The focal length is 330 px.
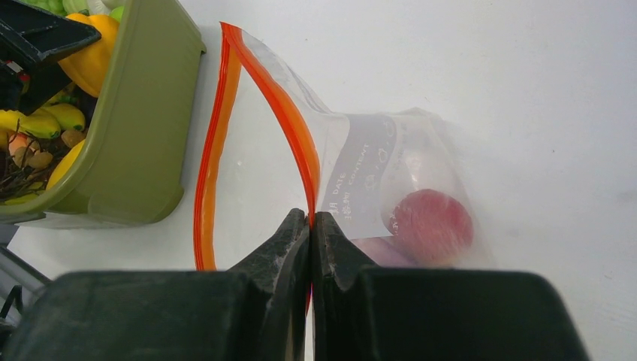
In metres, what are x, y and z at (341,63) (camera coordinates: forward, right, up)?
(0.455, 0.036, 0.162)

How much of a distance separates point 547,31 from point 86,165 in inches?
20.76

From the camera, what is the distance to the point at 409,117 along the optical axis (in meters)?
0.397

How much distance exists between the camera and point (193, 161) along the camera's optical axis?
0.476 m

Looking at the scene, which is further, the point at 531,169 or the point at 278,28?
the point at 278,28

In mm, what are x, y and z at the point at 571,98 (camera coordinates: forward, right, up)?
(351, 280, 88)

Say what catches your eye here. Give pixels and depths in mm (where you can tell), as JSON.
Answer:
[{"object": "zip-top bag", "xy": [375, 159]}, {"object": "zipper", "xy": [300, 147]}, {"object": "white table", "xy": [488, 76], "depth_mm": 387}]

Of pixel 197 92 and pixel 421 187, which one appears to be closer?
pixel 421 187

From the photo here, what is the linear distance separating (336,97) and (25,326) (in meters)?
0.431

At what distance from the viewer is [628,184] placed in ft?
1.018

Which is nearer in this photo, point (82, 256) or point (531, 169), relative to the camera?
point (531, 169)

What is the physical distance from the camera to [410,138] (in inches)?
15.13

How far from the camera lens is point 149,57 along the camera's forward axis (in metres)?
0.388

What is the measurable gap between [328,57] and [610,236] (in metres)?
0.382

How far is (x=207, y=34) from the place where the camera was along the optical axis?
21.87 inches

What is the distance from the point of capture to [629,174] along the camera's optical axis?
0.312 metres

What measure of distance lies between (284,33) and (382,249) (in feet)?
1.195

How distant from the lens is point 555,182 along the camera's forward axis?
0.329 meters
